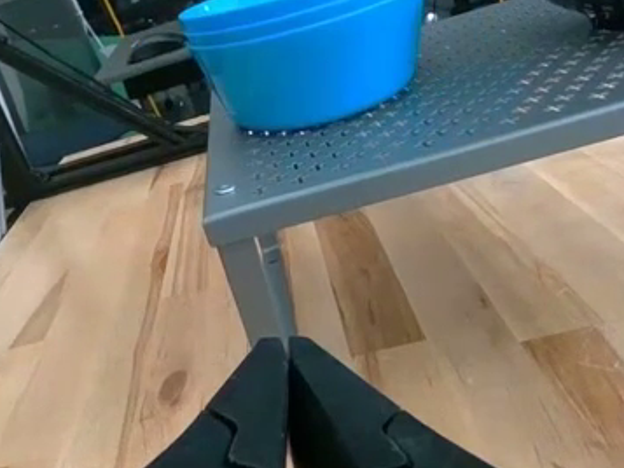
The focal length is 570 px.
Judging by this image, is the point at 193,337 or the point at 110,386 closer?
the point at 110,386

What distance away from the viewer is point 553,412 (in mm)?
273

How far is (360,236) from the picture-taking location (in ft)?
1.502

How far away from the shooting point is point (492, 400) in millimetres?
286

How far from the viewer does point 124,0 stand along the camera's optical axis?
107.25 inches

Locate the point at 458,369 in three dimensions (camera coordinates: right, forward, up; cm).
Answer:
(7.6, 31.0, -7.2)

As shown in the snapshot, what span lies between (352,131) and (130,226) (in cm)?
39.2

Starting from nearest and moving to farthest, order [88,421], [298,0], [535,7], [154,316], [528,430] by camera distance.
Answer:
[298,0] < [528,430] < [88,421] < [535,7] < [154,316]

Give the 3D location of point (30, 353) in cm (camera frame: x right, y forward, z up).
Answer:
(-21.7, 40.9, -9.2)

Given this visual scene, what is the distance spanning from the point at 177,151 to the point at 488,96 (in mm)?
552

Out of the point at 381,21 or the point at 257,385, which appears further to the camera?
the point at 381,21

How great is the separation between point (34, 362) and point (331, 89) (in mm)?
303

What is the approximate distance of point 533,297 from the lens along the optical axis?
348 millimetres

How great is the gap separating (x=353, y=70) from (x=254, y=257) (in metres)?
0.089

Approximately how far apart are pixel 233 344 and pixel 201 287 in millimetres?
89

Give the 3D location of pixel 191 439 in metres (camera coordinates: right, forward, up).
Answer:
(-0.014, 0.063, -0.024)

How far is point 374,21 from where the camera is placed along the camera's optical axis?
24.0cm

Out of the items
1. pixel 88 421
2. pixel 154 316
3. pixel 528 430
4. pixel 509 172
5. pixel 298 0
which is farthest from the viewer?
pixel 509 172

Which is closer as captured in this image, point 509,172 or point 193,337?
point 193,337

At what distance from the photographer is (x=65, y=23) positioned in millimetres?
2822

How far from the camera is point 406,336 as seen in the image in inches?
13.41

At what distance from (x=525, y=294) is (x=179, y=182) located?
432mm

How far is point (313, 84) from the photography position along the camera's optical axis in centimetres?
25.3
